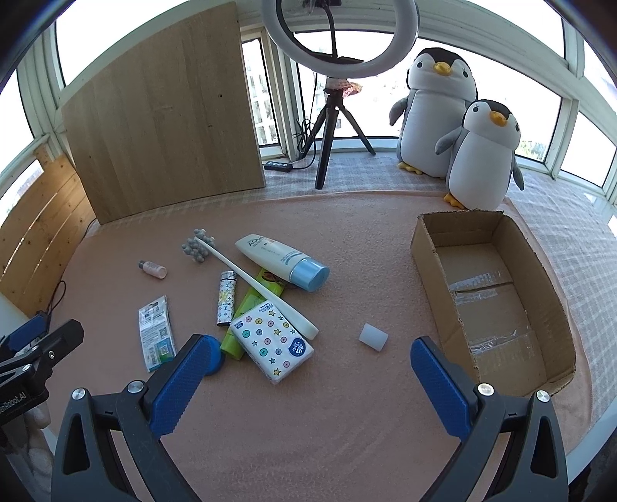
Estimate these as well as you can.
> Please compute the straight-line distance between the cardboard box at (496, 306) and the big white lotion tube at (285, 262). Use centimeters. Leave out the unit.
28.6
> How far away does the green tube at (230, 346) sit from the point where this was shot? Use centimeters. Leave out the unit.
23.8
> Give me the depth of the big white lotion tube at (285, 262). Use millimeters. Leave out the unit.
283
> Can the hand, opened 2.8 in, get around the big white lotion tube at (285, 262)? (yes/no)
Yes.
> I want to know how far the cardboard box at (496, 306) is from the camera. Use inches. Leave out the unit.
9.6
